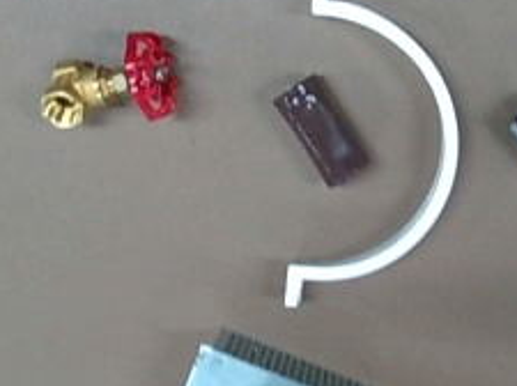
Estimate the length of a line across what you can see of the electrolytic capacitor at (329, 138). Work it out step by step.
Physical size: about 6.5 cm
Edge pixels: (293, 83), (355, 177)
Size in the image = sqrt((355 - 293)^2 + (177 - 83)^2) = 113 px
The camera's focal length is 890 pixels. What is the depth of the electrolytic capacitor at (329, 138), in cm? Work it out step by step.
Distance = focal length * physical size / size in the image = 890 * 6.5 / 113 = 51.2 cm
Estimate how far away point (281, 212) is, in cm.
55.1
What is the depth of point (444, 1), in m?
0.510
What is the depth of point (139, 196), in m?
0.556
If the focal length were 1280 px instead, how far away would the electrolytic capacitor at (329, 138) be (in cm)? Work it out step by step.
Distance = focal length * physical size / size in the image = 1280 * 6.5 / 113 = 73.6 cm
